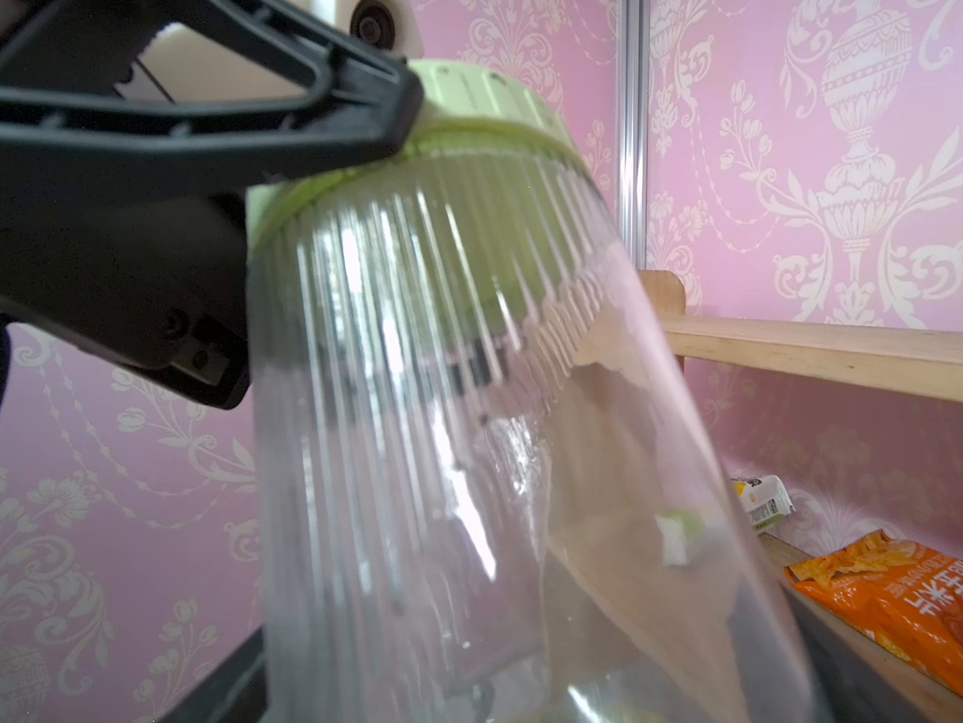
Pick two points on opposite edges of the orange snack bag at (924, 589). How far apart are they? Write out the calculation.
Real size ≈ 8.1 cm
Endpoints: (887, 650), (945, 556)
Apparent size = √((945 − 887)² + (650 − 556)²) = 110 px
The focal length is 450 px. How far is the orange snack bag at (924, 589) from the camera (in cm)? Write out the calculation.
Distance from the camera = focal length × real size / apparent size = 450 × 8.1 / 110 = 33.1 cm
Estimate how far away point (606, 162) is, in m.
0.72
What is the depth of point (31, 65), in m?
0.07
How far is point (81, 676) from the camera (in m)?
0.46
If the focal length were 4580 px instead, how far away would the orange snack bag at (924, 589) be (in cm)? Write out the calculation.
Distance from the camera = focal length × real size / apparent size = 4580 × 8.1 / 110 = 337.3 cm
